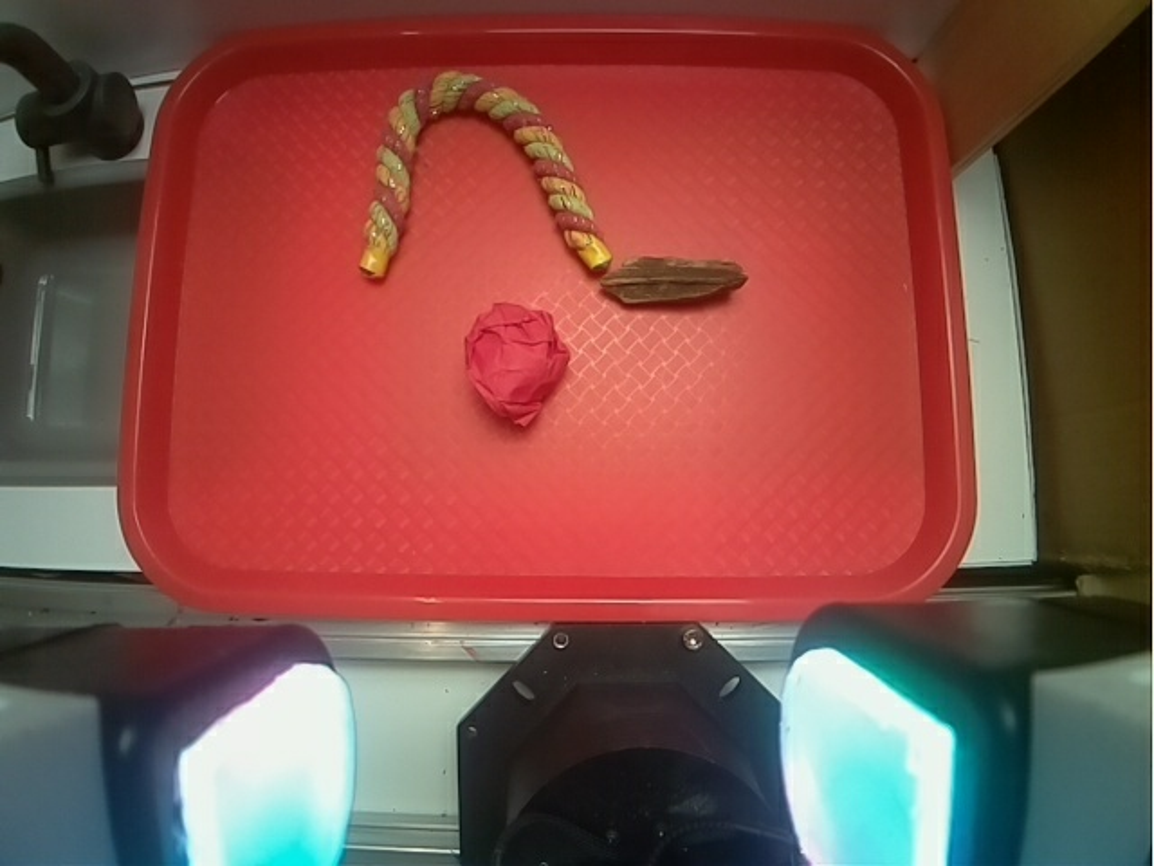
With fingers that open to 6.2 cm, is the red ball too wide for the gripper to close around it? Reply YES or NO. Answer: NO.
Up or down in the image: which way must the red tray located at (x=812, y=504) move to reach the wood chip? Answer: Up.
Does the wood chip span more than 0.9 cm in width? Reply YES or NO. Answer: YES.
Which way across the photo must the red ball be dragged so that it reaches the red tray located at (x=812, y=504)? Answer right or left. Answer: Right.
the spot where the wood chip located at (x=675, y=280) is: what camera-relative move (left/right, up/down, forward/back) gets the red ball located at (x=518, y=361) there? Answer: Right by 7.4 cm; up by 4.3 cm; forward by 2.5 cm.
